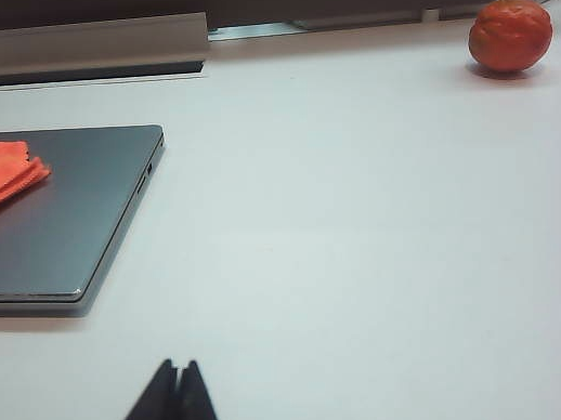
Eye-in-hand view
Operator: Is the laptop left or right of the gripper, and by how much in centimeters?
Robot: left: 12.5 cm
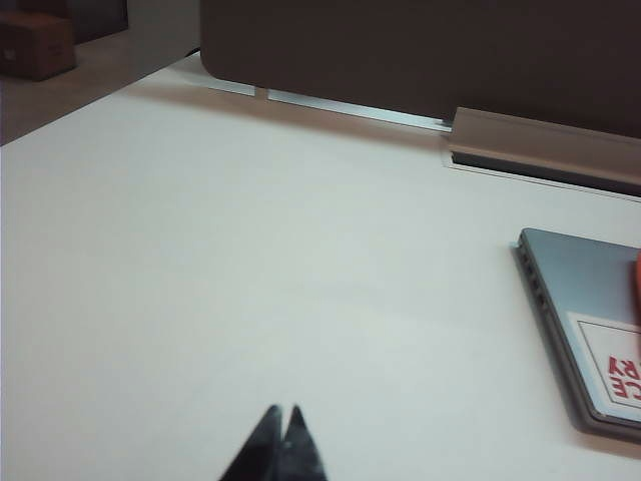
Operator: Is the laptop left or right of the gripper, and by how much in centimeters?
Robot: right: 22.8 cm
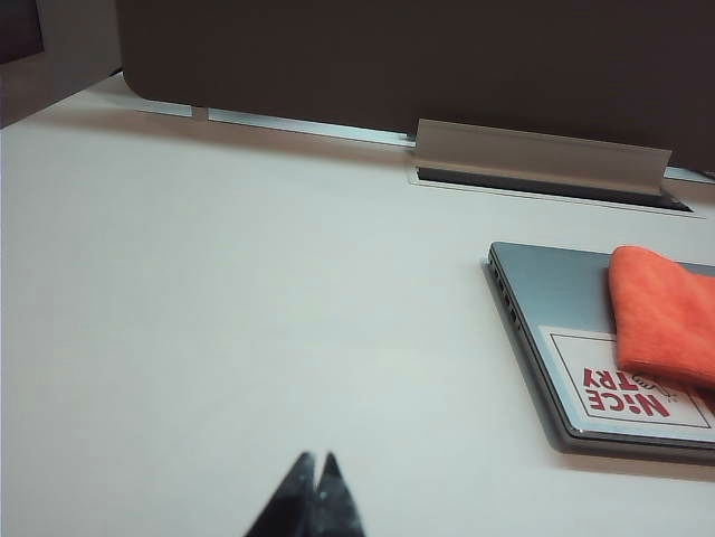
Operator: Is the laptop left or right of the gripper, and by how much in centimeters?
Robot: right: 15.2 cm
